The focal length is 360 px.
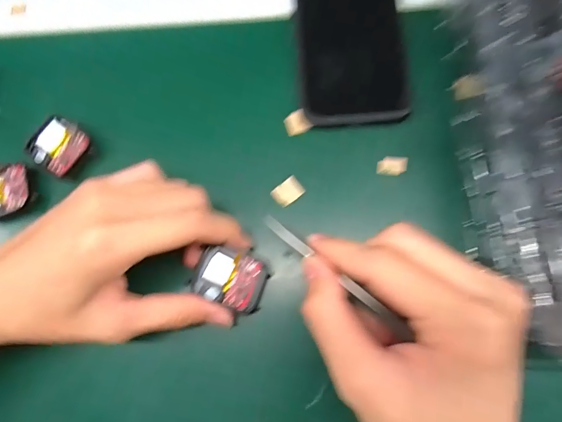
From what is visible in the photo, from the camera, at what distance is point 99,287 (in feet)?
0.632

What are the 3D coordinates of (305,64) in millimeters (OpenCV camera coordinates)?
(18, -104, 256)

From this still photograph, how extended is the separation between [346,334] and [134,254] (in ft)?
0.369

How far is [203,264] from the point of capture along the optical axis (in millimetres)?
230

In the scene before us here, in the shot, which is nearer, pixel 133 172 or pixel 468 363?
pixel 468 363

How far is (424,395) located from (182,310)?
5.31 inches

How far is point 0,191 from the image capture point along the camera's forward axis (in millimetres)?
259

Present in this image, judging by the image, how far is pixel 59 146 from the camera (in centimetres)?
26.5

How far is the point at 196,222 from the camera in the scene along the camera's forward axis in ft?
0.658

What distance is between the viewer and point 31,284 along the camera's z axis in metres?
0.189

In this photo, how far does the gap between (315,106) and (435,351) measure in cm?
17.5

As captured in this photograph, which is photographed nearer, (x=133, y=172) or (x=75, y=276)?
(x=75, y=276)

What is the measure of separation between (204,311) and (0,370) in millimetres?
142

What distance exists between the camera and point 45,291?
0.187 m

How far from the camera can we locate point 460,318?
14.0cm

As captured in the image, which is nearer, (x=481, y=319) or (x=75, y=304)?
(x=481, y=319)

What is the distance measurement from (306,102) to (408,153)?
8.3 cm

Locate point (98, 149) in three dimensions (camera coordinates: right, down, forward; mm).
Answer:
(-133, -45, 266)

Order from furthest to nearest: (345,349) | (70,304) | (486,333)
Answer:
(70,304)
(345,349)
(486,333)

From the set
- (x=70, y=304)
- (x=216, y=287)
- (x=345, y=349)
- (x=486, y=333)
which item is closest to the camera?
(x=486, y=333)

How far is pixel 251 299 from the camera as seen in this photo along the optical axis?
230mm

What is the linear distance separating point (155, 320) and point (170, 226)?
0.059 m

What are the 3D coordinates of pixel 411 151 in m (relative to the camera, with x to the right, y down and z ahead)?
(0.096, -0.043, 0.261)
